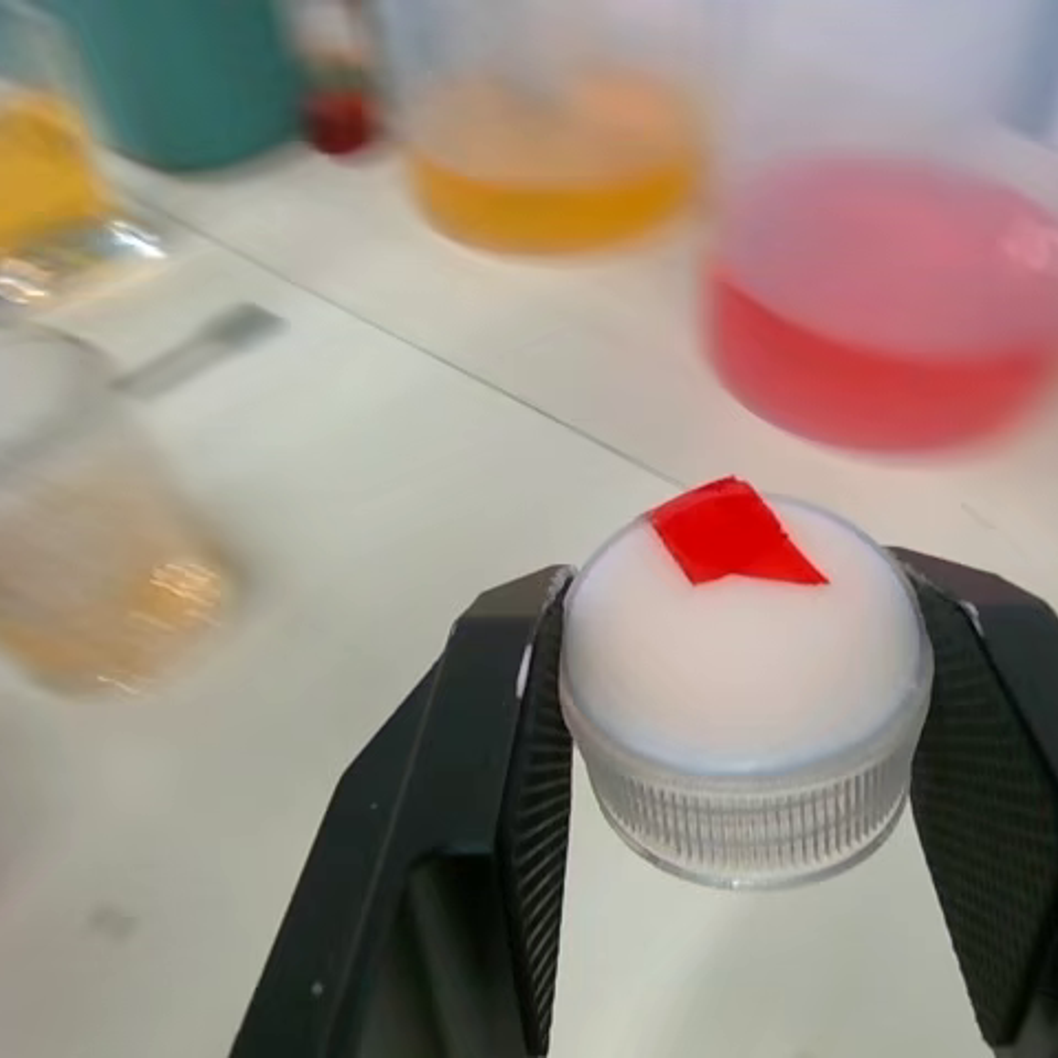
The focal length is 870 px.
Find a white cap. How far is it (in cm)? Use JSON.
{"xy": [741, 664], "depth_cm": 7.6}
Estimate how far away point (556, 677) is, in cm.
8.0
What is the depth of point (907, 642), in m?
0.08
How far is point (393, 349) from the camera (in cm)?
40.1
